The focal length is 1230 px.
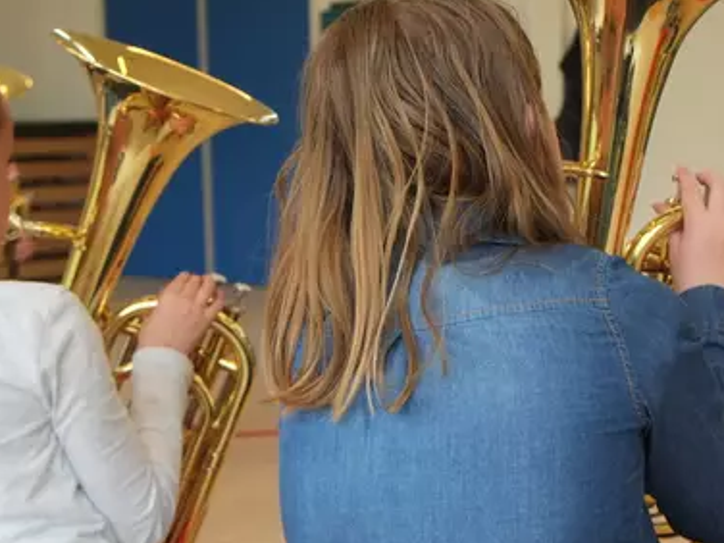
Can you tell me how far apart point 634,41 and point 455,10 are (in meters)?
0.67

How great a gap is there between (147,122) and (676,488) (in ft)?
3.80

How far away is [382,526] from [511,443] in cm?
14

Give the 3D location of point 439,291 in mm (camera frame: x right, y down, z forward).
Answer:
(68, 18, 1074)

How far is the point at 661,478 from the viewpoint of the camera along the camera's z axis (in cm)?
108

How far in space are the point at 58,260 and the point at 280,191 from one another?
7053 millimetres

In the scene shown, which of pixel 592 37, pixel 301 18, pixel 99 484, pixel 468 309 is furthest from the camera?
pixel 301 18

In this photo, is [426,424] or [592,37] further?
[592,37]

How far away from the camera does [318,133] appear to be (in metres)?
1.18

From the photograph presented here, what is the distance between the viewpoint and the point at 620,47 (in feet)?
5.70

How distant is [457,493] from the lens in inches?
40.8

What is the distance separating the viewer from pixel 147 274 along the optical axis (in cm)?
891

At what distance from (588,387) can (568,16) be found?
582 centimetres

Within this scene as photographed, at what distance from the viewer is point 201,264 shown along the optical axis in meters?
8.57

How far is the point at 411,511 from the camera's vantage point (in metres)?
1.06

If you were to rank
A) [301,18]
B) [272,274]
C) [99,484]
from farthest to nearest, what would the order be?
[301,18] > [99,484] > [272,274]

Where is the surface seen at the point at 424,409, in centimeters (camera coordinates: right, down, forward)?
(5, 12, 106)

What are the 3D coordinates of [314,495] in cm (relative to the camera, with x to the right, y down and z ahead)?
(-4, 20, 113)

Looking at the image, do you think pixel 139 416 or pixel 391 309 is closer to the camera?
pixel 391 309

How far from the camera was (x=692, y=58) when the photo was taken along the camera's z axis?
245 inches

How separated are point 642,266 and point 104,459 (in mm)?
678

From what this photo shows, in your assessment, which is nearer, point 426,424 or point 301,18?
point 426,424

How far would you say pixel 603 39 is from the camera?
175cm
